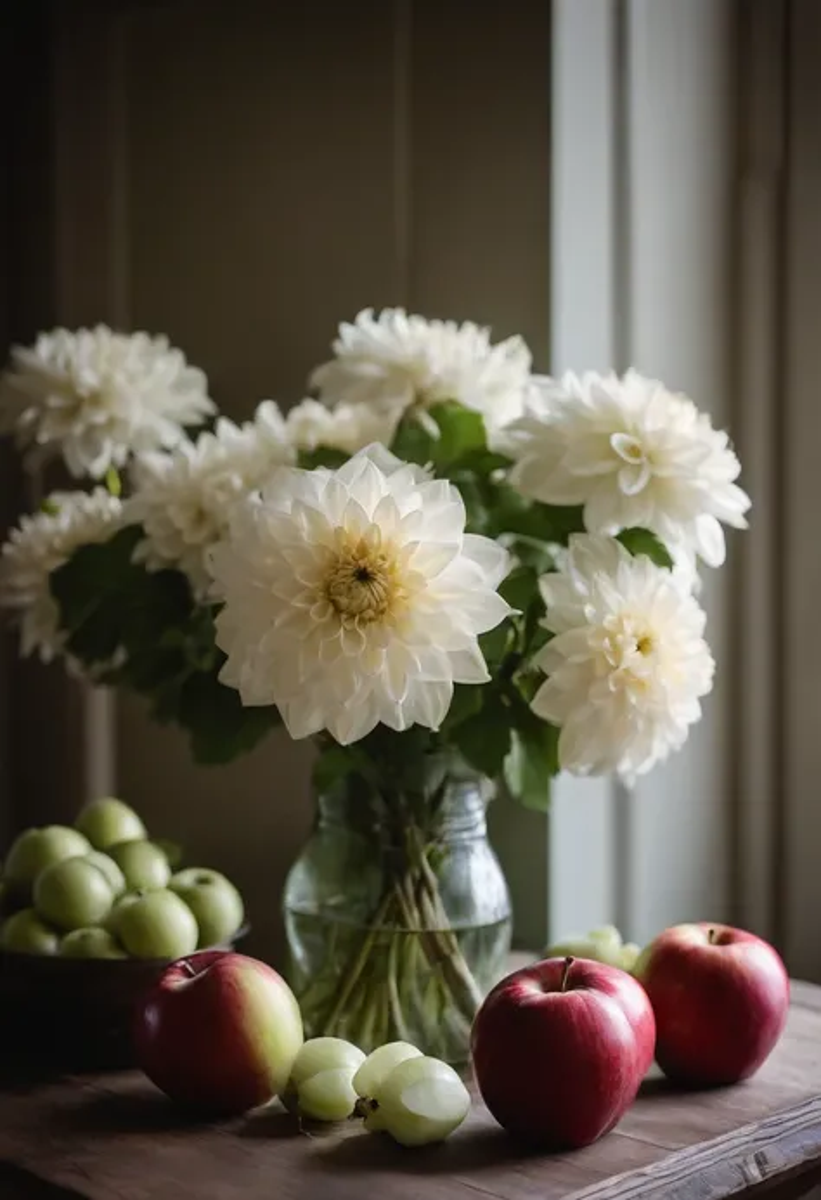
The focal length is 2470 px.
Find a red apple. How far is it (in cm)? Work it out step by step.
Position in the image: (562, 1050)
Edges: (515, 1135), (610, 967)
Size in pixels = √((610 - 515)² + (1135 - 967)²) = 193 px
True size ≈ 8.5 cm
Depth = focal length · true size / size in pixels = 2470 · 8.5 / 193 = 108.8 cm
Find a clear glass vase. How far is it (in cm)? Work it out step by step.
Position in the image: (399, 916)
Edges: (378, 1045), (447, 771)
Size in pixels = √((447 - 378)² + (1045 - 771)²) = 283 px
True size ≈ 14.0 cm
Depth = focal length · true size / size in pixels = 2470 · 14.0 / 283 = 122.2 cm
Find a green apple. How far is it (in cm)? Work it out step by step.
Position in the image: (210, 903)
Edges: (187, 868), (231, 935)
Size in pixels = √((231 - 187)² + (935 - 868)²) = 80 px
True size ≈ 4.1 cm
Depth = focal length · true size / size in pixels = 2470 · 4.1 / 80 = 126.6 cm
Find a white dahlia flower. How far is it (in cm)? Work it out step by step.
Position in the image: (354, 596)
Edges: (219, 645), (499, 548)
Size in pixels = √((499 - 219)² + (645 - 548)²) = 296 px
True size ≈ 13.0 cm
Depth = focal length · true size / size in pixels = 2470 · 13.0 / 296 = 108.5 cm
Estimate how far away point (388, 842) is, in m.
1.22
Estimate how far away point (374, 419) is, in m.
1.25
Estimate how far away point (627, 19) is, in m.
1.40
